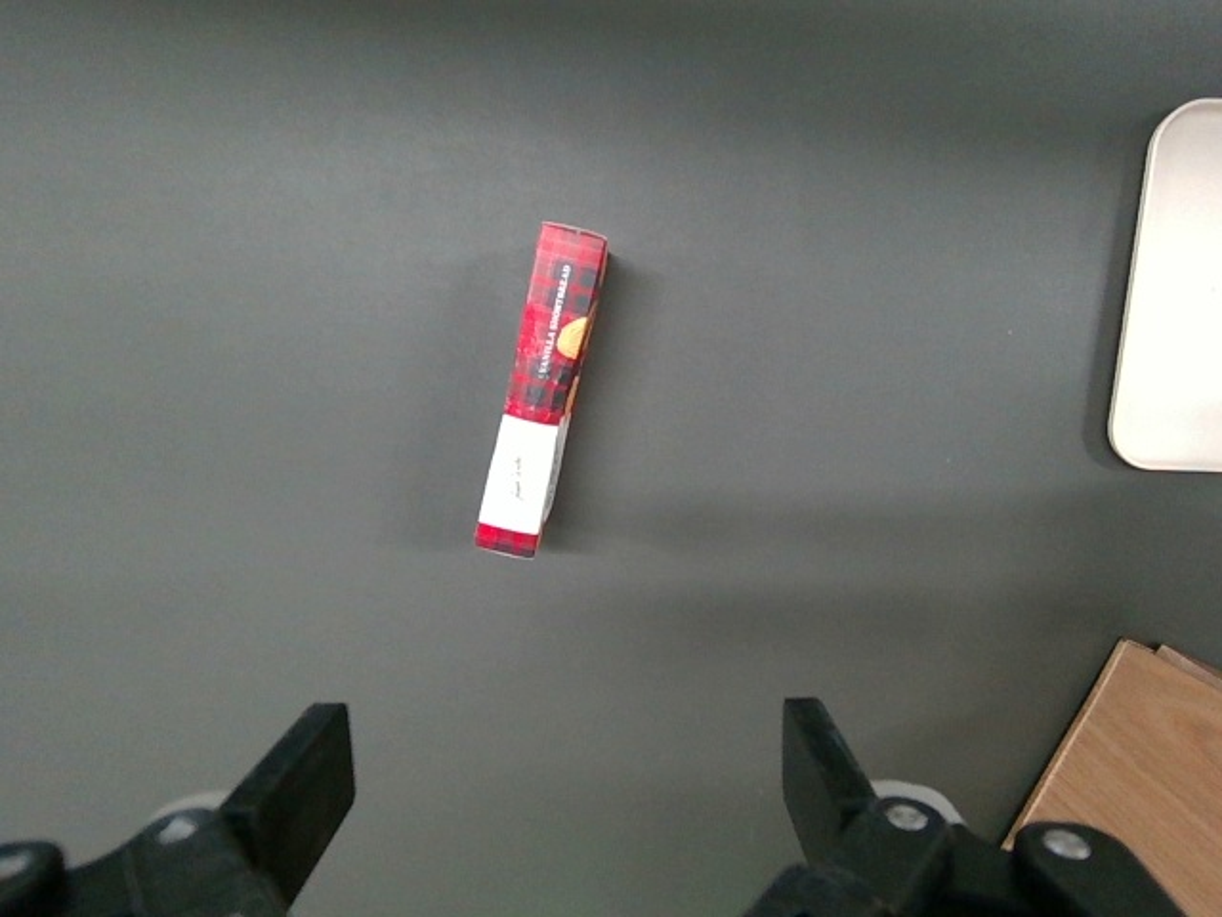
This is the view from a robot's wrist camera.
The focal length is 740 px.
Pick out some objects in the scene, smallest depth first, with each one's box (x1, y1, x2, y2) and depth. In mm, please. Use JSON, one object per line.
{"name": "red plaid box", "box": [475, 224, 607, 558], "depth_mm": 441}
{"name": "white tray", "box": [1109, 99, 1222, 472], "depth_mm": 549}

